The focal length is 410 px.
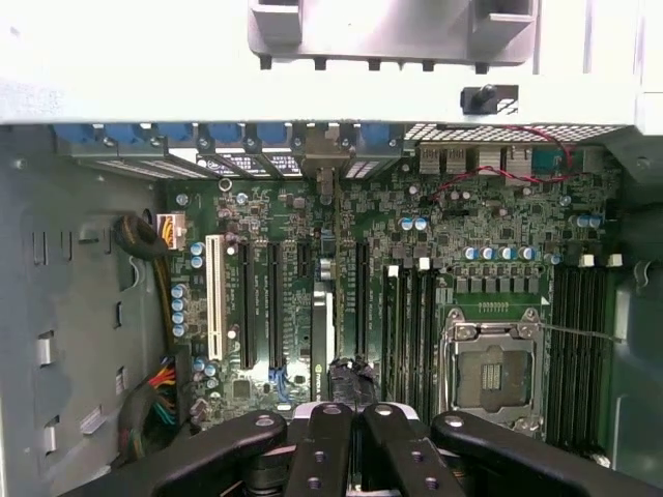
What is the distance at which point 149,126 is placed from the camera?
172 mm

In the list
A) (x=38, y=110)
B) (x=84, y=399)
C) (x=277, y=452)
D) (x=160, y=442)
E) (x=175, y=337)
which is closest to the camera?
(x=277, y=452)

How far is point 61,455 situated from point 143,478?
14.1 cm

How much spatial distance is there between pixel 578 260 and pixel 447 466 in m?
0.247

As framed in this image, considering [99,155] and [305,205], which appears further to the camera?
[305,205]

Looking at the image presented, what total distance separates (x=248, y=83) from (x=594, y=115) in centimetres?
11.6

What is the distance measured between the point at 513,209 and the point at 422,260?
79mm

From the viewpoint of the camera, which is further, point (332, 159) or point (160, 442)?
point (160, 442)

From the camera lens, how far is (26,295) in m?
0.160

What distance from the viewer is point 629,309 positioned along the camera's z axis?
0.288 metres

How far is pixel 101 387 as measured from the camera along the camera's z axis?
0.695 feet

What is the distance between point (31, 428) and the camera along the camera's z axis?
162 mm

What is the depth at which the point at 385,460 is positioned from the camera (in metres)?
0.086

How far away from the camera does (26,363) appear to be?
0.160 metres

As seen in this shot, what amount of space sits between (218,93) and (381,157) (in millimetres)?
75

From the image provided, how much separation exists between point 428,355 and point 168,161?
0.214 m

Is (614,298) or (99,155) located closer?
(99,155)

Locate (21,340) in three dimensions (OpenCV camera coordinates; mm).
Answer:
(-121, 34, 158)

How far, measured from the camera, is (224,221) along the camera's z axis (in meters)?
0.285

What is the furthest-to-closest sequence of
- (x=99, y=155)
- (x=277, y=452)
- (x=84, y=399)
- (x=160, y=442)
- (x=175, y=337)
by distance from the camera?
1. (x=175, y=337)
2. (x=160, y=442)
3. (x=84, y=399)
4. (x=99, y=155)
5. (x=277, y=452)

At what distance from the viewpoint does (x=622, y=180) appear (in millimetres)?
288

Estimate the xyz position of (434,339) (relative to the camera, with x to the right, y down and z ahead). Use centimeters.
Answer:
(7.5, 6.2, 29.4)

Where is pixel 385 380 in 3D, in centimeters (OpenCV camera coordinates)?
(4.0, 9.2, 29.4)
